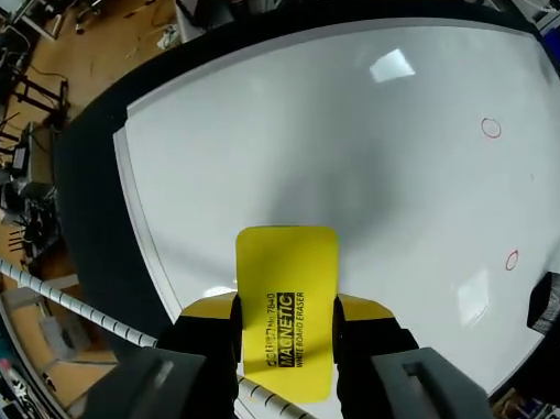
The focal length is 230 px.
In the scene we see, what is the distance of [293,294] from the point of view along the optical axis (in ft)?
0.31

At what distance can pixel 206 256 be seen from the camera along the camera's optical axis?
180 mm

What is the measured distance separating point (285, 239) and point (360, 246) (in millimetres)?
100

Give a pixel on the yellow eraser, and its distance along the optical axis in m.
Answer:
(287, 269), 0.096 m

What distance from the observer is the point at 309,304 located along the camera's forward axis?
94mm

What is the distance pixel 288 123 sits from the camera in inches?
7.01

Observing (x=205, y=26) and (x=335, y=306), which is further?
(x=205, y=26)

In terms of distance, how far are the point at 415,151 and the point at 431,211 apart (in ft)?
0.18

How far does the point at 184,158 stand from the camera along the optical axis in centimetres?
18.1

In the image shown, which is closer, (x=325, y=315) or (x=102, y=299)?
(x=325, y=315)

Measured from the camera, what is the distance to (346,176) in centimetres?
17.6

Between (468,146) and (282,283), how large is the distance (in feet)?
0.73

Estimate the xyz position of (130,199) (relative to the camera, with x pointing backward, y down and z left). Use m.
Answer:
(-0.183, -0.007, 0.139)

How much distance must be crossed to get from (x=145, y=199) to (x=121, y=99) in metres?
0.12

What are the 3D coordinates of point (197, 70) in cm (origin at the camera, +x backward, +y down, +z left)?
(-18.2, -13.0, 8.0)

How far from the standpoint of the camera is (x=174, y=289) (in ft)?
0.59

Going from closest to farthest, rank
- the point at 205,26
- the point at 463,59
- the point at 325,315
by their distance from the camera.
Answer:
the point at 325,315
the point at 463,59
the point at 205,26

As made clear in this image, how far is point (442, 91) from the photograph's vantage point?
6.75 inches
